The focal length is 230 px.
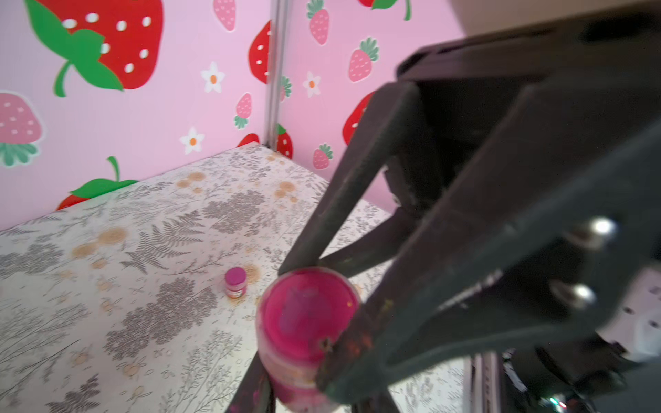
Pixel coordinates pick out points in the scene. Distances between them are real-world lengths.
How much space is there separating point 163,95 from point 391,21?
19.34 inches

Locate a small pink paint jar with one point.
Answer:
[296, 382]

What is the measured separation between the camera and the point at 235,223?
469mm

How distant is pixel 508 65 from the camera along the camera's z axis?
0.06 m

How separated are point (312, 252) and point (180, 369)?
0.974 feet

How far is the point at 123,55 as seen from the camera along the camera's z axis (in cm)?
38.8

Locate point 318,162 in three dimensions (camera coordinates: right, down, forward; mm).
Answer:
(-15, -153, 738)

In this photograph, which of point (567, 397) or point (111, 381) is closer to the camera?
point (111, 381)

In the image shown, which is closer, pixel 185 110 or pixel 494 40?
pixel 494 40

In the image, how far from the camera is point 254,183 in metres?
0.58

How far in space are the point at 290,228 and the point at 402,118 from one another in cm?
43.4

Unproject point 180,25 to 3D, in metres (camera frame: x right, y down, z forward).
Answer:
(-0.268, -0.334, 0.438)

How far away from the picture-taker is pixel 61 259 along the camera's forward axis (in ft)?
1.11

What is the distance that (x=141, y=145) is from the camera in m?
0.47

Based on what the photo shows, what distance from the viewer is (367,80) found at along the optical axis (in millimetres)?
558

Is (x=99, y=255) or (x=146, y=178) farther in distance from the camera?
(x=146, y=178)

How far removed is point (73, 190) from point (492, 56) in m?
0.60

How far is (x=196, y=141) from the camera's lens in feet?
1.89
